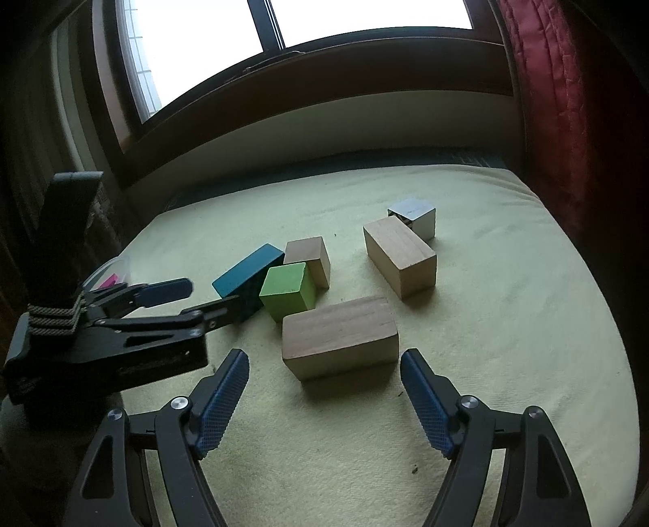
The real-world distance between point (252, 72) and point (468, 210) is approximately 46.4 centimeters.
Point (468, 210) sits 22.3 centimeters from the camera.
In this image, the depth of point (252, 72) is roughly 34.7 centimeters.
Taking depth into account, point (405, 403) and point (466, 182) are 27.8 centimeters apart.
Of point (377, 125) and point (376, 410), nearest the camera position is point (376, 410).
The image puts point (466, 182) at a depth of 26.4 centimeters.
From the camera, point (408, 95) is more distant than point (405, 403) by 22.1 centimeters.
